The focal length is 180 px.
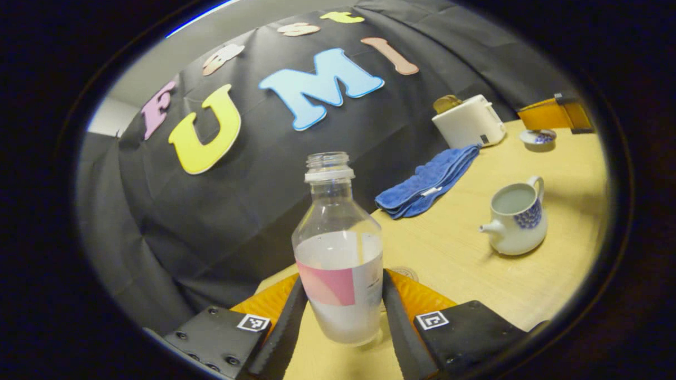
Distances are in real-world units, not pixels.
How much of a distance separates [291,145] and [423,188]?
40.8 cm

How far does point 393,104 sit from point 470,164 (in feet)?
1.15

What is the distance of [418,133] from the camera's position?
1.858ft

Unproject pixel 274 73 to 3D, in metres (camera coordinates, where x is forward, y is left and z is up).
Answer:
(0.490, 0.233, 0.489)

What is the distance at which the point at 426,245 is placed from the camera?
0.28 meters

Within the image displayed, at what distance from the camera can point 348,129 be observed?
1.758 ft

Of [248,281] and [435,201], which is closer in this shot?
[435,201]

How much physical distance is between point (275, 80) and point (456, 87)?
81.2 centimetres

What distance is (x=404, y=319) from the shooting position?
6.3cm

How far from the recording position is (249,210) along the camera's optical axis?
521 millimetres

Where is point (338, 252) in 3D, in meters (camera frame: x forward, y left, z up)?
(0.095, 0.000, -0.040)

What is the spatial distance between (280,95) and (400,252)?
2.035 ft

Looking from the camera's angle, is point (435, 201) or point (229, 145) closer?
point (435, 201)

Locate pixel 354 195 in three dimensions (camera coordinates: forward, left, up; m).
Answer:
(0.555, -0.051, -0.018)

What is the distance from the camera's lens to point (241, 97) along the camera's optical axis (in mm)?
487

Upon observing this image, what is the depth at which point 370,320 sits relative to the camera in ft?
0.34

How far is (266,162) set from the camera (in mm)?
516

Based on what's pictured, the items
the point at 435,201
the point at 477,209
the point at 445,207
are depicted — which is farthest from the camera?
the point at 435,201

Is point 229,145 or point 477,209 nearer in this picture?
point 477,209

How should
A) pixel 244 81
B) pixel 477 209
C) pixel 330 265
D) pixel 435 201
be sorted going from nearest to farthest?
1. pixel 330 265
2. pixel 477 209
3. pixel 435 201
4. pixel 244 81

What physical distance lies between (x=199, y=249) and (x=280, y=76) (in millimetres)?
799

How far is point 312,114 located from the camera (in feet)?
1.70

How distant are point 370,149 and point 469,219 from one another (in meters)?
0.38
